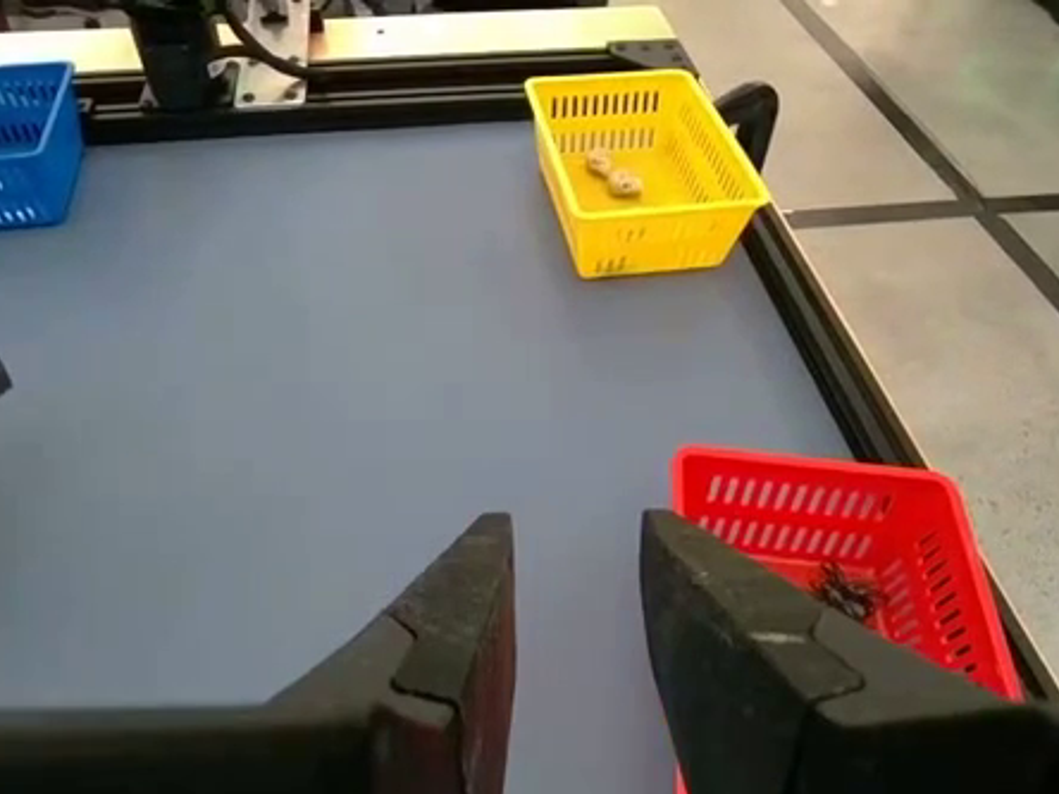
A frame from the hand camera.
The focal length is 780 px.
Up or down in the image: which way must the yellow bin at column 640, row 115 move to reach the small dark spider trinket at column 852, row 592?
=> down
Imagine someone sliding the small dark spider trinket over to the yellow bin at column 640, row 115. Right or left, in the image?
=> left
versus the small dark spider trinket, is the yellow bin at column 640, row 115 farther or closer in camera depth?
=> farther
